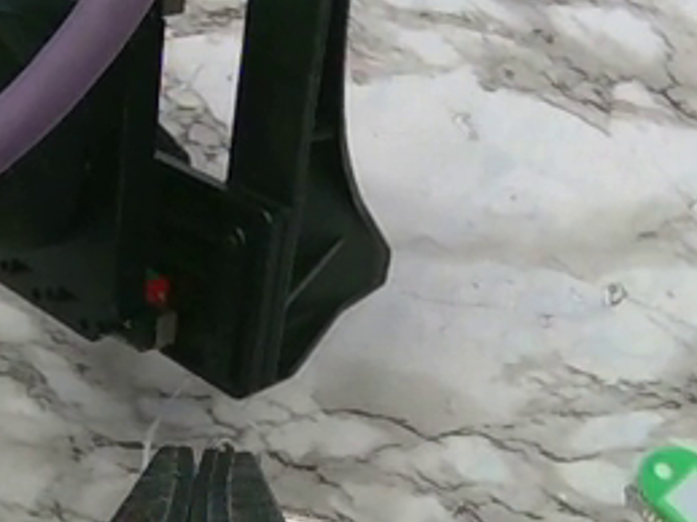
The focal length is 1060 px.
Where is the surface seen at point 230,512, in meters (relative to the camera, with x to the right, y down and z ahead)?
(-0.013, 0.027, 0.113)

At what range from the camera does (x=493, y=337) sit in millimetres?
348

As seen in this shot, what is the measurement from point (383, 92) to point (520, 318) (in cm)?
9.8

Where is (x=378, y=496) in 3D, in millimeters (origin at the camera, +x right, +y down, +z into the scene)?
(9, 73, 324)

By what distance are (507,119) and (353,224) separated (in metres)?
0.117

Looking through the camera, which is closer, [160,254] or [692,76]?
[160,254]

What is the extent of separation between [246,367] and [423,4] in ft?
0.668

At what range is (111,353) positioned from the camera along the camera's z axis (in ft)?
1.127

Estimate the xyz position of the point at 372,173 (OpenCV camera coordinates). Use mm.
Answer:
(8, -30, 374)

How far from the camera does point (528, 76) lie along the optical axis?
1.286ft

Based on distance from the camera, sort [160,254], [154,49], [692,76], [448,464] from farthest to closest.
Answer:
[692,76] > [448,464] > [160,254] > [154,49]

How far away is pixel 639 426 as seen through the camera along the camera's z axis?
33.5cm

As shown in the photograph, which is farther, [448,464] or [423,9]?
[423,9]

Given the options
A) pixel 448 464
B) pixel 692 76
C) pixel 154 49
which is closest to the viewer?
pixel 154 49

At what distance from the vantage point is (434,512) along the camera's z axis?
322 millimetres

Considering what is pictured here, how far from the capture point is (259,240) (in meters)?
0.237

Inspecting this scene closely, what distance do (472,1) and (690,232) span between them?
118mm

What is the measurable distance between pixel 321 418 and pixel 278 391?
0.65 inches

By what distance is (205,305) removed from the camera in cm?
25.3

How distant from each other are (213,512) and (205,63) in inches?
11.86

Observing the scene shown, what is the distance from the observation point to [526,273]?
1.174 feet

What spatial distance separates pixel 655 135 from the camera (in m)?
0.382
